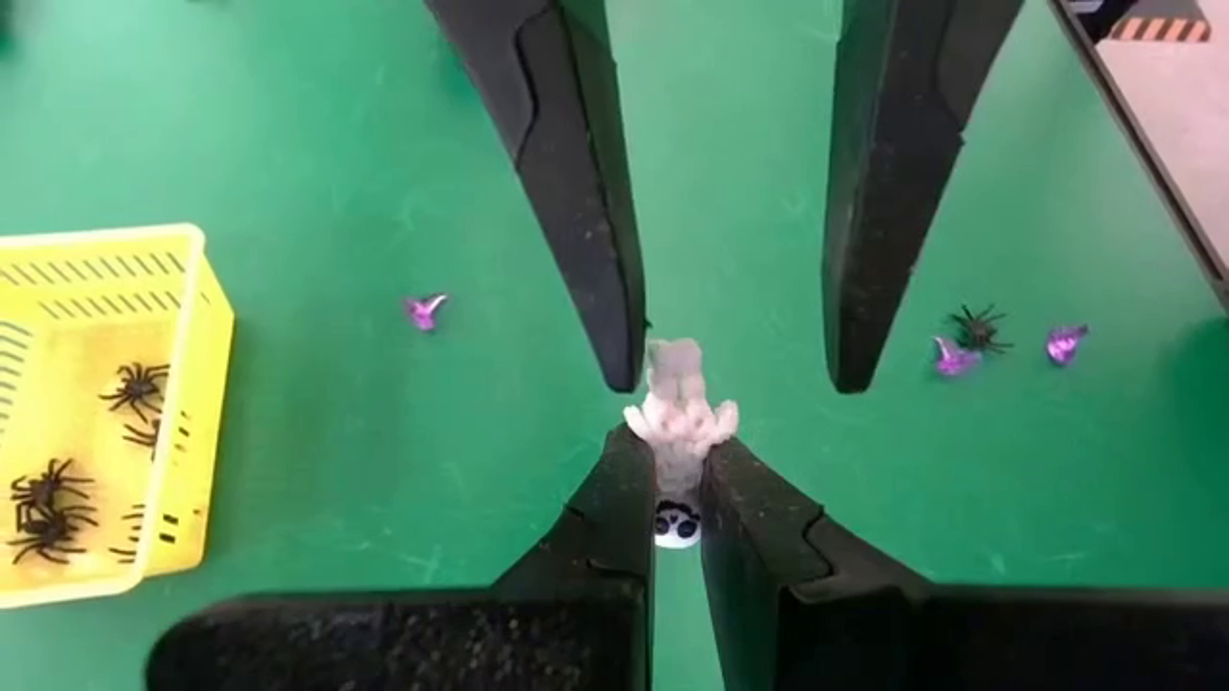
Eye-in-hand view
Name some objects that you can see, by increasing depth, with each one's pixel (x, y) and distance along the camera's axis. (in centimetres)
1. black plastic spider: [48, 532], 26.3 cm
2. black plastic spider: [37, 494], 26.9 cm
3. black plastic spider: [139, 382], 29.3 cm
4. yellow plastic basket: [77, 308], 29.6 cm
5. purple wrapped candy: [421, 311], 31.7 cm
6. purple wrapped candy: [953, 361], 32.1 cm
7. purple wrapped candy: [1062, 344], 32.8 cm
8. black plastic spider: [978, 333], 33.0 cm

